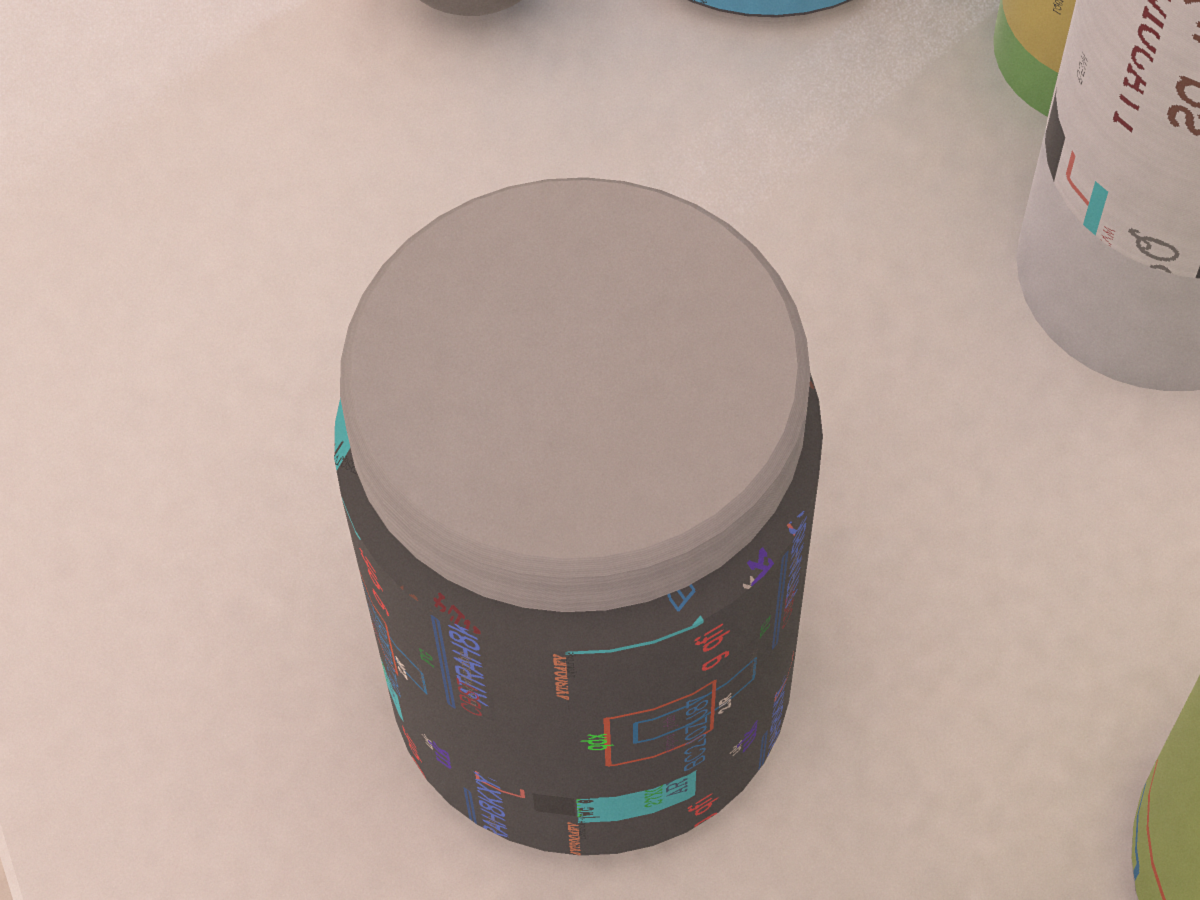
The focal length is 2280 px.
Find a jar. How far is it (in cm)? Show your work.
Location: (581, 507)
Edge pixels: (357, 561), (819, 468)
Size in the image = √((819 − 357)² + (561 − 468)²) = 471 px
Real size ≈ 7.2 cm
Depth = focal length × real size / size in the image = 2280 × 7.2 / 471 = 34.9 cm
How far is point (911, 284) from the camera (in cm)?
47.3
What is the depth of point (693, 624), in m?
0.33
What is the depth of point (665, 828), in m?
0.40
